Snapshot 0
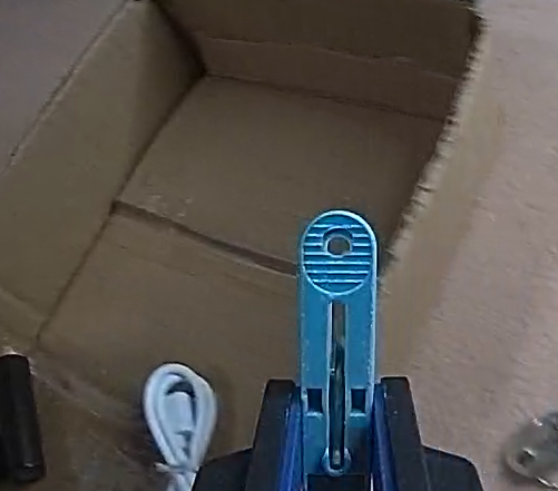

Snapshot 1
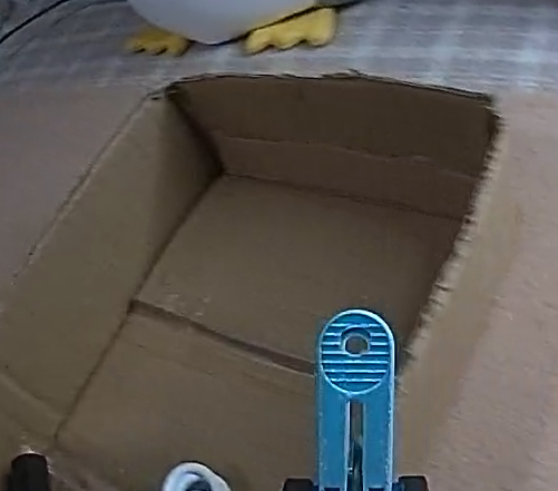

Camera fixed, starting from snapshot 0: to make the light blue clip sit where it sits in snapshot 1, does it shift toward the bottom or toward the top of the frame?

toward the bottom

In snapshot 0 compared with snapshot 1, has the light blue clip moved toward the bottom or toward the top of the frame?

toward the top

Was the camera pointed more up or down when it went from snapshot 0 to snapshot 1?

up

